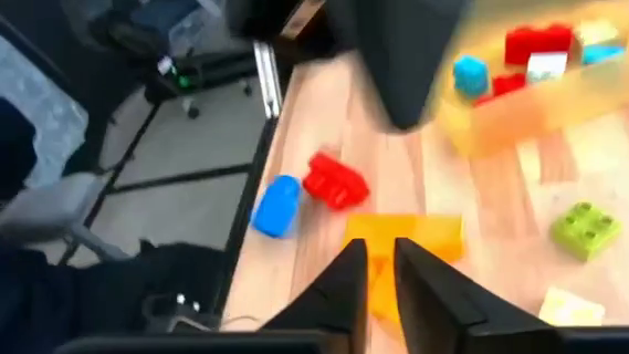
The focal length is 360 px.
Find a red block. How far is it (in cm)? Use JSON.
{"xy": [335, 184], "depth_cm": 34.3}
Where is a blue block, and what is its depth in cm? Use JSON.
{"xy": [276, 211], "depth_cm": 34.8}
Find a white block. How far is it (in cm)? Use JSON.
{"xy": [546, 62], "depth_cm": 34.7}
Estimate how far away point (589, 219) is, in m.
0.254
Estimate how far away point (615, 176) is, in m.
0.289
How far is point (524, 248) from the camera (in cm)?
27.7
